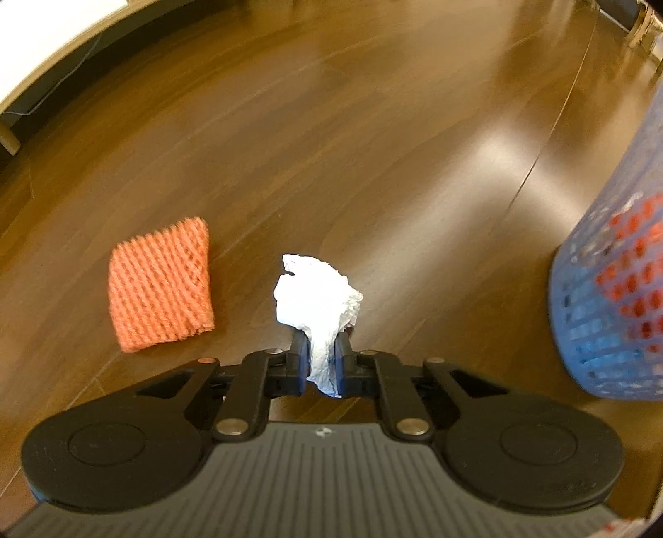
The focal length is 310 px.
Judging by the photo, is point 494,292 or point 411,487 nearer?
point 411,487

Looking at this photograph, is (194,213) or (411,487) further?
(194,213)

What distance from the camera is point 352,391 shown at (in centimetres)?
9.7

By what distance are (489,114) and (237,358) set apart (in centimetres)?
35.5

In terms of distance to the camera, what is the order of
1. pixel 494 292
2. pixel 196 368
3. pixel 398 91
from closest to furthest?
1. pixel 196 368
2. pixel 494 292
3. pixel 398 91

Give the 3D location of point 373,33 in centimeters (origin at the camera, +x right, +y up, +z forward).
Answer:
(7.7, 35.3, 37.4)

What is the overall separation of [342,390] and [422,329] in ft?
0.38

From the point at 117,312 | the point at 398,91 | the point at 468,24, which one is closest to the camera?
the point at 117,312

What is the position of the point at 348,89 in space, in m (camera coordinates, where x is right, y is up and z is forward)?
(0.028, 0.193, 0.304)

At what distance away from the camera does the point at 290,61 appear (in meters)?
0.34

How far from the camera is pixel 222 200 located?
24.4cm

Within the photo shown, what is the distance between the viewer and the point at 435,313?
20.1 centimetres

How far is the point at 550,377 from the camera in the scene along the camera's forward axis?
0.17 metres

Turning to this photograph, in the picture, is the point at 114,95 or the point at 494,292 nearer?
the point at 494,292

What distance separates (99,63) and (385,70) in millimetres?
589

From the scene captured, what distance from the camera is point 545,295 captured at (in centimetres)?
20.2

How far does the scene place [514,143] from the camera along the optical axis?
0.888 feet

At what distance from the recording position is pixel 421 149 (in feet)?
0.86

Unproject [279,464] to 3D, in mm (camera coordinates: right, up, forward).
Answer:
(-8, -38, 50)

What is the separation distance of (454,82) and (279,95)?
0.22m

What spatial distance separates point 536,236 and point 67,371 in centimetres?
42.1

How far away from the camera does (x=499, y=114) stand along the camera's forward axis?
291 mm

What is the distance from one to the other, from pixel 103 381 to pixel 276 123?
0.28 m
